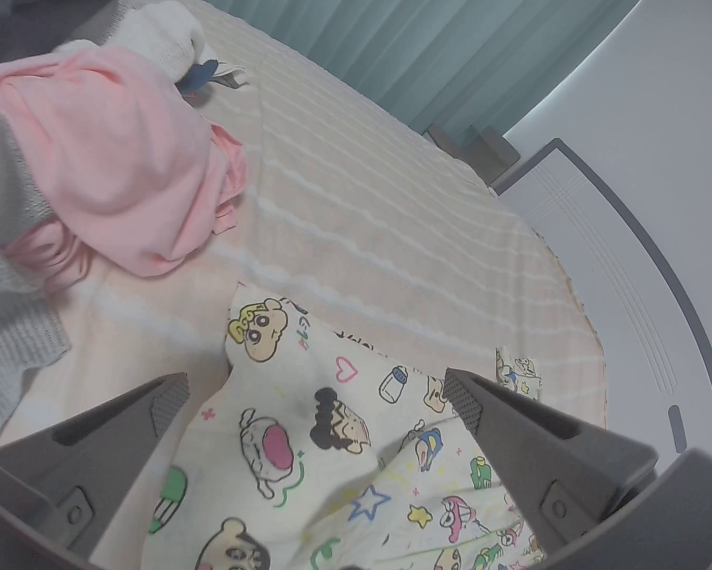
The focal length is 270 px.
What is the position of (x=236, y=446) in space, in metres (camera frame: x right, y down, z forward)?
(-0.068, 0.101, 0.145)

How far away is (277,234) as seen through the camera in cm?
25.0

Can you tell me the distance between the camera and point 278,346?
0.195 m

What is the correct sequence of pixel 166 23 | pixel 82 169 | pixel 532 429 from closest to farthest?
pixel 532 429 < pixel 82 169 < pixel 166 23

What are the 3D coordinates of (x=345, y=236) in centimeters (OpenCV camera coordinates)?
(-1.2, -5.7, 32.0)

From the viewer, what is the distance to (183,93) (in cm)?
22.5

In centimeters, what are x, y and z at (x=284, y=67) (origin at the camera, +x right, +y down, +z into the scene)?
(-16.1, -53.0, 52.1)

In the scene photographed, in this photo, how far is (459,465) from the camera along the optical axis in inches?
9.71

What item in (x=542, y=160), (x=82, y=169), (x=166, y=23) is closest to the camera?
(x=82, y=169)

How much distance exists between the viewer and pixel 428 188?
0.645 metres

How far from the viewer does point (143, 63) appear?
95 mm

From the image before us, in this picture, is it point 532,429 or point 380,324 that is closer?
point 532,429

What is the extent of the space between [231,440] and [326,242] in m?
0.208

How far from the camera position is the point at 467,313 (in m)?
0.429

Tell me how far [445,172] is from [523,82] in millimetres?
949

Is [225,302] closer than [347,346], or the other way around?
[225,302]

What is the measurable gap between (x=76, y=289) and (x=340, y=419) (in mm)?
200

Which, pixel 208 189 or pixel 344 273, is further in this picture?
pixel 344 273

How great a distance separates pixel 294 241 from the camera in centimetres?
26.2

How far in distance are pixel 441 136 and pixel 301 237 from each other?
4.606 ft

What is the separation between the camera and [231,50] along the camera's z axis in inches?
15.81

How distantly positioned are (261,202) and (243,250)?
67 millimetres

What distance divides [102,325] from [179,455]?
8.8 centimetres
